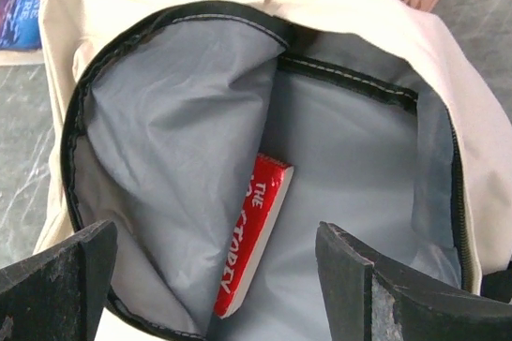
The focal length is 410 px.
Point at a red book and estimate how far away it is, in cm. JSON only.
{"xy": [252, 239], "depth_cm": 30.3}
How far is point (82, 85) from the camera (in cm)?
30.7
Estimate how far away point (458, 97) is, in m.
0.202
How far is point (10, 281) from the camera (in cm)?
8.4
